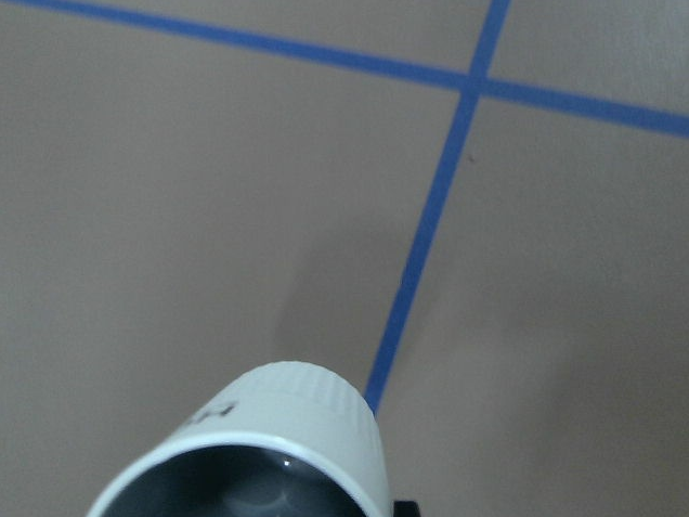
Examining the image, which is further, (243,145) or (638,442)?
(243,145)

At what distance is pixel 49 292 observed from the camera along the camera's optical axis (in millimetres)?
351

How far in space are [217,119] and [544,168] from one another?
0.645 ft

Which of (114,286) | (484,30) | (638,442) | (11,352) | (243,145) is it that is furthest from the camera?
(11,352)

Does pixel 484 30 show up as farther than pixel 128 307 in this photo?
No

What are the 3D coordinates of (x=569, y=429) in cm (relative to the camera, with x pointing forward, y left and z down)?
(24.2, -10.8, 8.3)

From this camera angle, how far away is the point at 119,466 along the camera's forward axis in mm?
323

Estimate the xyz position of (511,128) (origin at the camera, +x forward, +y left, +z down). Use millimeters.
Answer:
(259, -87, -67)

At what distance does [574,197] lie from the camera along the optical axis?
247 millimetres

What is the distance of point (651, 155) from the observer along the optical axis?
23.7 cm

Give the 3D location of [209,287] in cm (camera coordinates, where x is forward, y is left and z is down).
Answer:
(31.0, 8.3, 1.8)

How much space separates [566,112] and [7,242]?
38.2 cm

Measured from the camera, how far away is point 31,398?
0.35 m

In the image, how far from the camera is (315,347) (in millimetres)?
285

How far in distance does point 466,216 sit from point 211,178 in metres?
0.16

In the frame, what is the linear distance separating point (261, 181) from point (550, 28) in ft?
0.58

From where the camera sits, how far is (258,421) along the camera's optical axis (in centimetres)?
11.8

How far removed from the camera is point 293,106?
300mm

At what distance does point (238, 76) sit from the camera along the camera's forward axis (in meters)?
0.31

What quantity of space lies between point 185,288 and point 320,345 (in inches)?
3.79

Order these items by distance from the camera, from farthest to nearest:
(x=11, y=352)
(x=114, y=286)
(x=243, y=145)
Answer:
(x=11, y=352) → (x=114, y=286) → (x=243, y=145)

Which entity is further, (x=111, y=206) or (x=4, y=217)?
(x=4, y=217)

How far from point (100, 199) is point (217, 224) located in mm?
94
